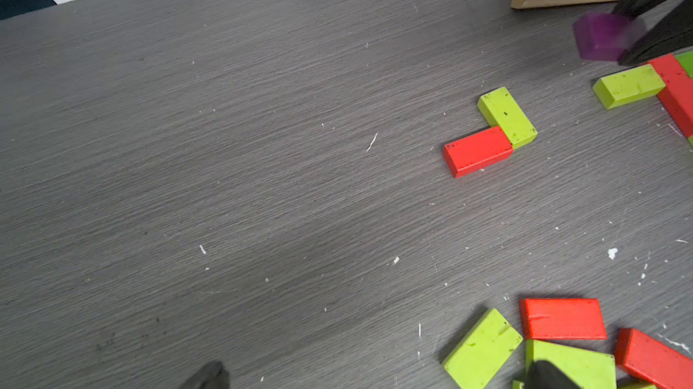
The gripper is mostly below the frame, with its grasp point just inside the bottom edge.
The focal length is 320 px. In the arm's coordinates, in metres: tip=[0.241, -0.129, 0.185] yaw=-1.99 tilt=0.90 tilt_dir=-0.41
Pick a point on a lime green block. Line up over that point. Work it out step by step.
Lime green block: pixel (481, 353)
Spot straight below the gripper: (376, 366)
Offset right in the picture ≈ 0.078 m
Offset up in the picture ≈ 0.009 m
Picture right, in the arm's axes = (cos(yaw), sin(yaw)) = (cos(-1.99), sin(-1.99)) = (-0.407, -0.913)
Picture up, in the arm's axes = (-sin(yaw), cos(yaw)) = (0.913, -0.407)
Move = offset right × picture right + offset up × picture up = 0.078 × (-0.407, -0.913) + 0.009 × (0.913, -0.407) = (-0.024, -0.075) m
Goal = tip + move = (0.241, -0.129) + (-0.024, -0.075) = (0.217, -0.204) m
Length of the move = √((-0.024)² + (-0.075)²) = 0.079 m
Lined up to begin with (within 0.02 m)? 0.079 ≥ 0.02, so no
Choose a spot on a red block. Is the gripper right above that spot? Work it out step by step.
Red block: pixel (651, 361)
Spot straight below the gripper: (376, 366)
Offset right in the picture ≈ 0.204 m
Offset up in the picture ≈ 0.002 m
Picture right, in the arm's axes = (cos(yaw), sin(yaw)) = (cos(-1.99), sin(-1.99)) = (-0.407, -0.913)
Picture up, in the arm's axes = (-sin(yaw), cos(yaw)) = (0.913, -0.407)
Move = offset right × picture right + offset up × picture up = 0.204 × (-0.407, -0.913) + 0.002 × (0.913, -0.407) = (-0.081, -0.187) m
Goal = tip + move = (0.241, -0.129) + (-0.081, -0.187) = (0.160, -0.316) m
Length of the move = √((-0.081)² + (-0.187)²) = 0.204 m
Lined up (within 0.02 m)? 0.204 ≥ 0.02, so no
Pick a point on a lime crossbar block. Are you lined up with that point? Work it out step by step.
Lime crossbar block: pixel (588, 367)
Spot straight below the gripper: (376, 366)
Offset right in the picture ≈ 0.156 m
Offset up in the picture ≈ -0.001 m
Picture right, in the arm's axes = (cos(yaw), sin(yaw)) = (cos(-1.99), sin(-1.99)) = (-0.407, -0.913)
Picture up, in the arm's axes = (-sin(yaw), cos(yaw)) = (0.913, -0.407)
Move = offset right × picture right + offset up × picture up = 0.156 × (-0.407, -0.913) + (-0.001) × (0.913, -0.407) = (-0.064, -0.142) m
Goal = tip + move = (0.241, -0.129) + (-0.064, -0.142) = (0.177, -0.271) m
Length of the move = √((-0.064)² + (-0.142)²) = 0.156 m
Lined up (within 0.02 m)? 0.156 ≥ 0.02, so no
